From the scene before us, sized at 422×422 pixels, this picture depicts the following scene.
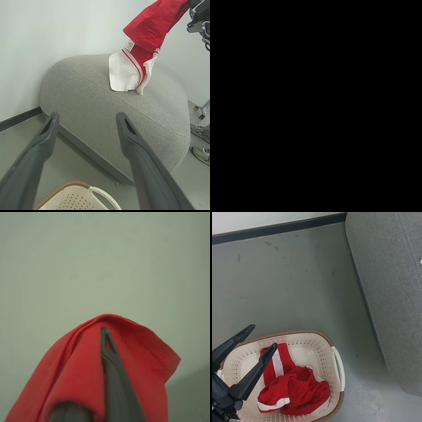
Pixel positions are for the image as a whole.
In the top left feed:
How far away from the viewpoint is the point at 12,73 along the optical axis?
0.450 m

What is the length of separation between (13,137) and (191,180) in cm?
94.3

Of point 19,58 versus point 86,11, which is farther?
point 86,11

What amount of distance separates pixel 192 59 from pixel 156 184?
2.041m

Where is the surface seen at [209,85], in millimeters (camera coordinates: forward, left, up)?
(1802, -1233, 231)

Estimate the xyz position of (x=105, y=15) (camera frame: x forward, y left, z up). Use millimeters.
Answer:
(732, -2, 454)

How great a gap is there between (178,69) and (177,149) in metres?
1.685

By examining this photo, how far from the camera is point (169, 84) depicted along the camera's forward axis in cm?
72.0

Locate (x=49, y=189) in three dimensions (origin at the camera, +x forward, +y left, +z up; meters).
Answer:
(0.457, 0.191, -0.296)

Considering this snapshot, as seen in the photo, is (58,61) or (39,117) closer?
(58,61)

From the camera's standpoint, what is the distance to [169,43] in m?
1.818

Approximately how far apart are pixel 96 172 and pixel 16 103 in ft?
1.469

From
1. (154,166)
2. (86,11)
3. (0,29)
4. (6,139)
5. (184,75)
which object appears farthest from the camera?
(184,75)

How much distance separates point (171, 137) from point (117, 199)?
13.12 inches

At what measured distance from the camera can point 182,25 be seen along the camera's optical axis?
1.703 meters

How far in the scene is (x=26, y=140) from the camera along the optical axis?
1.847 feet

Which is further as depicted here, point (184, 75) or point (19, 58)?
point (184, 75)

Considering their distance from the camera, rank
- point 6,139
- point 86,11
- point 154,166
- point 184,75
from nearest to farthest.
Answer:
1. point 154,166
2. point 6,139
3. point 86,11
4. point 184,75

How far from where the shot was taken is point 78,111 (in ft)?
1.627

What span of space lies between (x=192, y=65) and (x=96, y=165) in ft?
5.698

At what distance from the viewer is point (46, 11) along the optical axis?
1.427 feet

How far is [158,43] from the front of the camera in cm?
41.3

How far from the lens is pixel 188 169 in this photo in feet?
2.873
